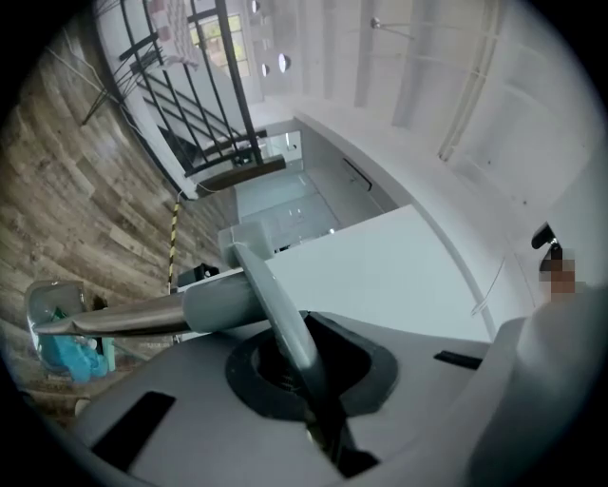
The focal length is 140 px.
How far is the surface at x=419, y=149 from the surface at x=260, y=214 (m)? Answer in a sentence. Between the surface at x=419, y=149 and the surface at x=260, y=214, the distance is 3.71 metres.
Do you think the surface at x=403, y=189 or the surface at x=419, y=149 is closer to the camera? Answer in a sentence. Between the surface at x=403, y=189 and the surface at x=419, y=149, the one more in the foreground is the surface at x=403, y=189.
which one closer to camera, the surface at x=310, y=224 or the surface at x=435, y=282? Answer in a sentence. Of the surface at x=310, y=224 and the surface at x=435, y=282, the shallower in depth is the surface at x=435, y=282.
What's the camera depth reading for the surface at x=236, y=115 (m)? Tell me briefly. The scene depth at the surface at x=236, y=115 is 1.93 metres.
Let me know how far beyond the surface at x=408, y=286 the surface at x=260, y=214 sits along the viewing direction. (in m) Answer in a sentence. The camera's distance to the surface at x=260, y=214 is greater than its distance to the surface at x=408, y=286 by 2.99 metres.
